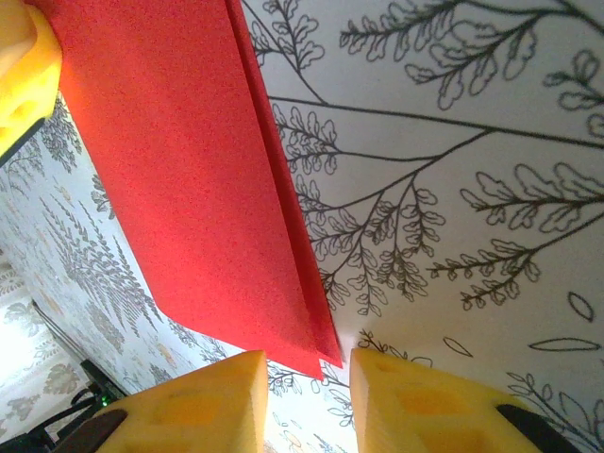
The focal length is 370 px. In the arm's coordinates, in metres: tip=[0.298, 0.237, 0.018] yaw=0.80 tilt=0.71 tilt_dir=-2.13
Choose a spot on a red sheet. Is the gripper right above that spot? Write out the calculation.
Red sheet: pixel (168, 104)
Spot straight below the gripper: (326, 348)
Gap right in the picture ~ -0.049 m
Gap up in the picture ~ 0.057 m
Picture right, in the arm's axes = (cos(yaw), sin(yaw)) = (cos(0.80), sin(0.80)) = (0.697, 0.717)
Picture up, in the arm's axes = (-sin(yaw), cos(yaw)) = (-0.717, 0.697)
Move = gap right * picture right + gap up * picture up = -0.049 * (0.697, 0.717) + 0.057 * (-0.717, 0.697) = (-0.075, 0.005) m
New position = tip + move = (0.298, 0.237) + (-0.075, 0.005) = (0.223, 0.242) m
Distance to move = sqrt((-0.075)**2 + 0.005**2) = 0.075 m
Lined up (within 0.02 m)? 0.075 >= 0.02, so no
